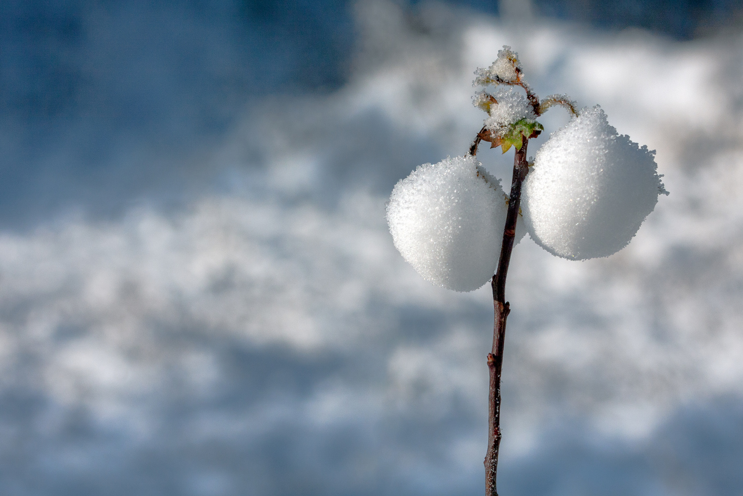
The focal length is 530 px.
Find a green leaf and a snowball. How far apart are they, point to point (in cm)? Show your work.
Green leaf: at (518, 133), depth ≈ 17.0 cm
Snowball: at (588, 189), depth ≈ 16.1 cm
Gap in the image plane ≈ 2.7 cm
Depth gap = 17.0 - 16.1 = 0.9 cm
Distance = √(gap in the image plane² + depth gap²) = √(2.7² + 0.9²) = 2.8 cm
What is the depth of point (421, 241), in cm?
18.0
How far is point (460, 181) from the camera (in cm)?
17.8
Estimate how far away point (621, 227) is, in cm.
17.0
